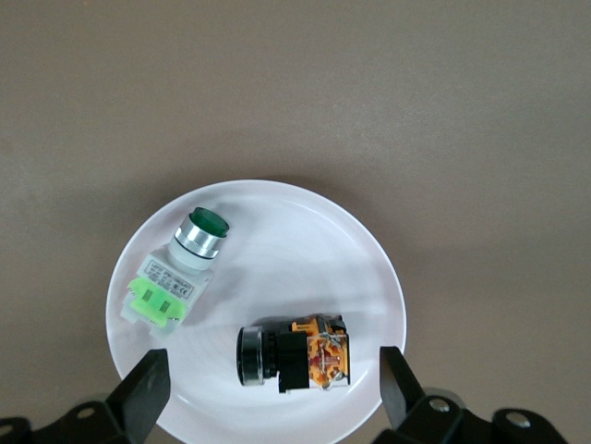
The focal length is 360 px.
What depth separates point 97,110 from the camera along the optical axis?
216mm

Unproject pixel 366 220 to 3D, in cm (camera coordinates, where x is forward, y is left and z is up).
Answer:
(22.5, -4.3, 0.2)

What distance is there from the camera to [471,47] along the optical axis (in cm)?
20.5

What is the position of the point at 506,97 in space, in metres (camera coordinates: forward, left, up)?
(0.210, -0.124, 0.074)

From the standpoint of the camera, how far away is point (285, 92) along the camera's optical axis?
0.21m

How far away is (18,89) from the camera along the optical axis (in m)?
0.21

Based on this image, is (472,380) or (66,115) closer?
(66,115)

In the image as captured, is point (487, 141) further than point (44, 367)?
No

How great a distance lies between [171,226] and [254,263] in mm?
56

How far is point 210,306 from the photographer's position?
0.23 m

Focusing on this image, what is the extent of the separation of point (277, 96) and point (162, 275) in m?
0.12

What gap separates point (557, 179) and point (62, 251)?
31.7 cm

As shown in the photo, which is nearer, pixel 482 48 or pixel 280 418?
pixel 482 48

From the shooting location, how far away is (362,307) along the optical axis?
9.07 inches

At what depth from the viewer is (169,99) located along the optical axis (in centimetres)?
21.4

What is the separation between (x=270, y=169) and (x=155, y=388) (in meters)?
0.13

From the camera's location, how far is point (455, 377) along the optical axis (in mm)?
242

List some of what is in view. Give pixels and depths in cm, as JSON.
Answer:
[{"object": "plate", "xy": [295, 231], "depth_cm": 22.2}, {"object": "switch", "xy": [295, 355], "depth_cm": 21.0}]
